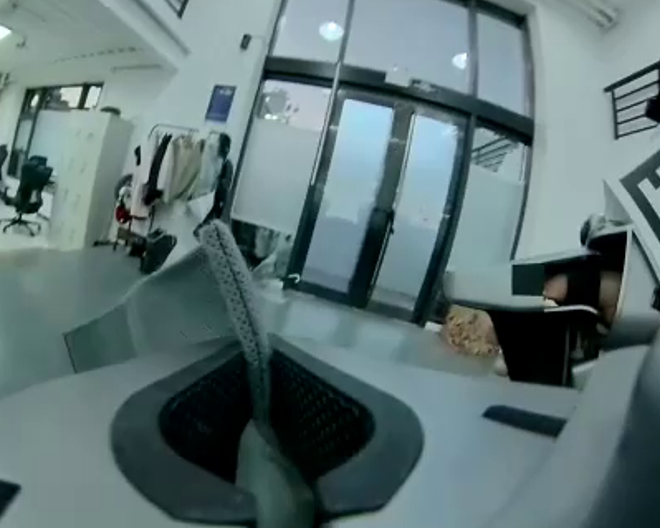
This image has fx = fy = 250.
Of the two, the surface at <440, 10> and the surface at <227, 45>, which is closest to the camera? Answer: the surface at <227, 45>
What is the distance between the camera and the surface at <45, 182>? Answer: 1.89m
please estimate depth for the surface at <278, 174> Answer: 2.91m
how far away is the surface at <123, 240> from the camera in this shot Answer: 2.46m
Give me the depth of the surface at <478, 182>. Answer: 3.09m
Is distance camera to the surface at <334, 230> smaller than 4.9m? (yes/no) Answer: yes
